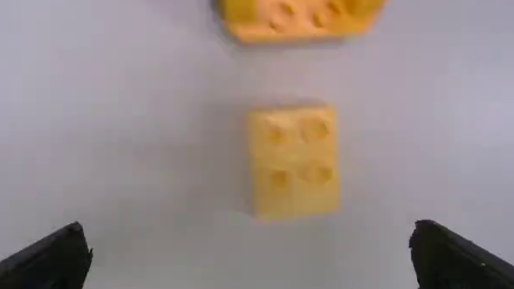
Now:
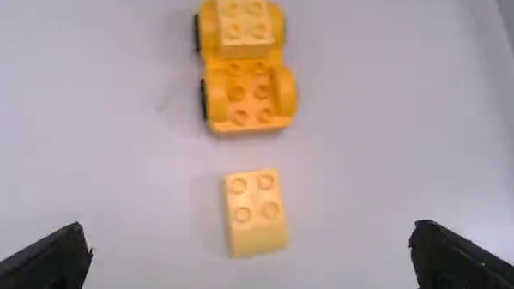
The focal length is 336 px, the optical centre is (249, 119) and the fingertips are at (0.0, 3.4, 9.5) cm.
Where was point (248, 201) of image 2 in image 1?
[285, 157]
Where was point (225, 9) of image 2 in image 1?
out of view
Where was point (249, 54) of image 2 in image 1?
out of view
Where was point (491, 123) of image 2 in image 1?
out of view
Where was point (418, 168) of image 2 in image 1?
out of view
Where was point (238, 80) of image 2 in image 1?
out of view
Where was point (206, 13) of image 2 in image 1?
out of view
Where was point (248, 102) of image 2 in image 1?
out of view
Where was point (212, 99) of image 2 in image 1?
out of view
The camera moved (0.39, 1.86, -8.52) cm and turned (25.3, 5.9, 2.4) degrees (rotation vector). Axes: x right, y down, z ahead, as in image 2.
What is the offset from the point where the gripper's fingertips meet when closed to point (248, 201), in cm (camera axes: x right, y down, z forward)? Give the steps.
In image 1: (285, 157)
Lens distortion: small
With the camera's turn undone = (285, 157) rotated by (-25.3, -5.9, -2.4) degrees = (258, 325)
Disparity in y = 325 - 201 = 124 px
Pixels from centre = 325 - 119 = 206 px
Depth = (focal length * move down - pixels from centre * move ahead) / disparity = (336 * 1.86 - 206 * (-8.52)) / 124 = (624.96 - (-1755.12)) / 124 = 2380.08 / 124 = 19.2 cm
Right of the camera = (x - centre x) * depth / focal length = (248 - 249) * 19.2 / 336 = -0.1 cm
Down from the camera = (y - centre y) * depth / focal length = (201 - 119) * 19.2 / 336 = 4.7 cm
From the fingertips = (right, down, depth) - fingertips = (-0.1, 4.7, 19.2) - (0.0, 3.4, 9.5) = (-0.1, 1.3, 9.7) cm
Is that point where the fingertips would close? no
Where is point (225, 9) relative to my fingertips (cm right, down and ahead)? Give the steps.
In image 1: out of view, so can't triangulate
Depth ~ 20.6 cm
Right of the camera = (x - centre x) * depth / focal length = (225 - 249) * 20.6 / 336 = -1.5 cm
Down from the camera = (y - centre y) * depth / focal length = (9 - 119) * 20.6 / 336 = -6.7 cm
From the fingertips = (right, down, depth) - fingertips = (-1.5, -6.7, 20.6) - (0.0, 3.4, 9.5) = (-1.5, -10.1, 11.1) cm
Is that point where the fingertips would close? no
